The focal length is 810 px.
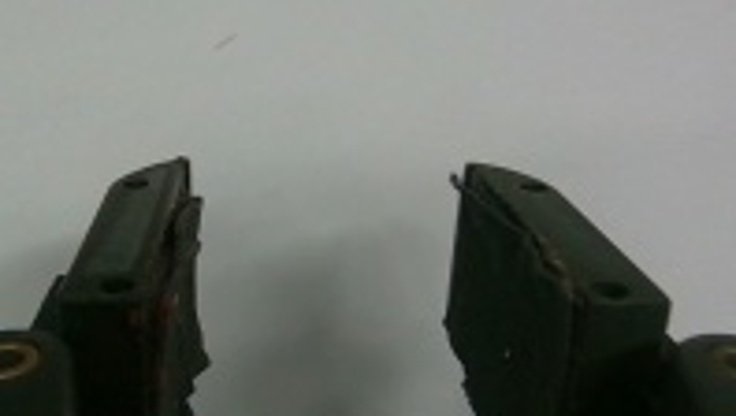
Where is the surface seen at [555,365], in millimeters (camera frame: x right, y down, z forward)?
(18, 15, 81)

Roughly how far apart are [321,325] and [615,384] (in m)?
0.079

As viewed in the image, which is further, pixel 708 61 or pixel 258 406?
pixel 708 61

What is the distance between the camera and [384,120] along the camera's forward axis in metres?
0.175

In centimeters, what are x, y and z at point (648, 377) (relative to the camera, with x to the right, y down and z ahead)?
(2.6, 1.6, 8.0)

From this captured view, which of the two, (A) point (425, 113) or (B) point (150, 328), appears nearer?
(B) point (150, 328)

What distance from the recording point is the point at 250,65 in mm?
177

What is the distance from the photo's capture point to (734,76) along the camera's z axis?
0.193 metres

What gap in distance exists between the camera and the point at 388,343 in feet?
0.503

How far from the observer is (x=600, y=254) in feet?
0.284

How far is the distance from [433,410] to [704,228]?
6.8 cm

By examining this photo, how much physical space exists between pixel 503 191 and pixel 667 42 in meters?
0.114

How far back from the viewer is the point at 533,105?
0.598 feet

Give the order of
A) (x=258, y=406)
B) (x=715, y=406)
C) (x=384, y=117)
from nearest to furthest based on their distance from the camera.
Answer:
(x=715, y=406)
(x=258, y=406)
(x=384, y=117)

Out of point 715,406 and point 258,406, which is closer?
point 715,406

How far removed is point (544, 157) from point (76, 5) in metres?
0.110

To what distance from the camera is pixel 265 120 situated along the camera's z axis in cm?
17.1

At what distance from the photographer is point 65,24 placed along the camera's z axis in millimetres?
176

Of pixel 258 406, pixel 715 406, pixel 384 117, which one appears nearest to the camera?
pixel 715 406

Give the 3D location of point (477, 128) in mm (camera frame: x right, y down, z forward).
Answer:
(23, -17, 178)

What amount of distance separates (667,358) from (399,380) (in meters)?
0.078

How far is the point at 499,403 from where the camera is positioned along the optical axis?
0.309 feet

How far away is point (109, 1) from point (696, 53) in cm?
13.5
